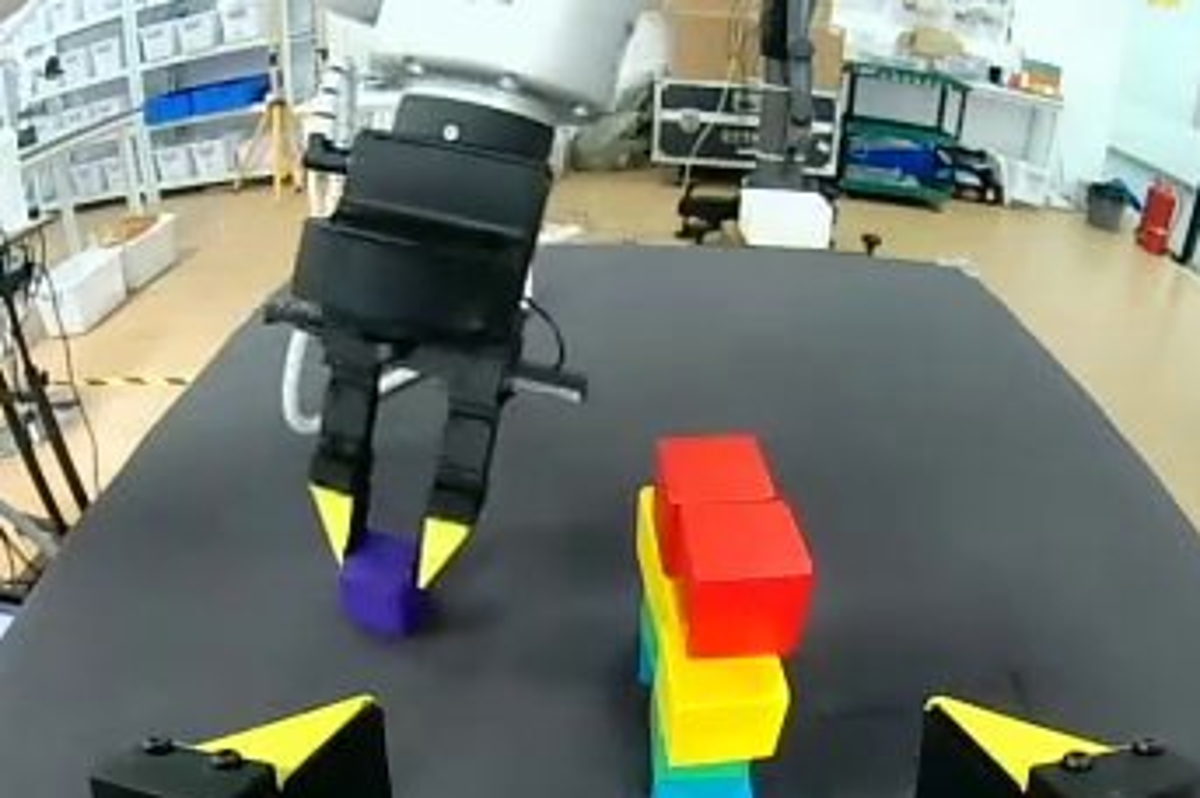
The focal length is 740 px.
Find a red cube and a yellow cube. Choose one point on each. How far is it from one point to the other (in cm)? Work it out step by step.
Red cube: at (746, 582), depth ≈ 17.8 cm
Yellow cube: at (722, 705), depth ≈ 18.2 cm
Gap across the image ≈ 3.3 cm
Depth gap = 18.2 - 17.8 = 0.4 cm
Distance = √(gap across the image² + depth gap²) = √(3.3² + 0.4²) = 3.3 cm
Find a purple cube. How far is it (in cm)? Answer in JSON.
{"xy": [383, 600], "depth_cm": 28.6}
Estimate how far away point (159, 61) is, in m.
3.062
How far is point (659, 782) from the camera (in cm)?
22.0
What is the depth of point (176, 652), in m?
0.270
